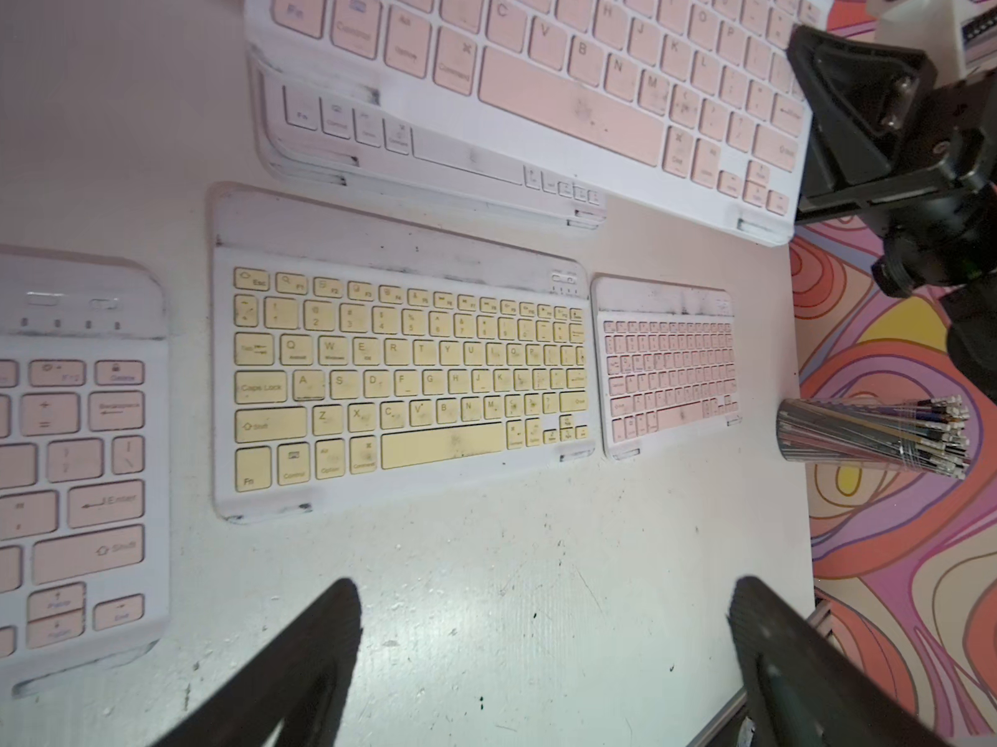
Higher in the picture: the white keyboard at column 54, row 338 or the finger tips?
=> The white keyboard at column 54, row 338.
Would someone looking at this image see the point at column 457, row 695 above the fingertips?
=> No.
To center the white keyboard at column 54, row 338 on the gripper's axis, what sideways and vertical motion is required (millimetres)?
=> Left: 189 millimetres, up: 25 millimetres.
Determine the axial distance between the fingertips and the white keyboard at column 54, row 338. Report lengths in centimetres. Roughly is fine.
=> About 9 centimetres.
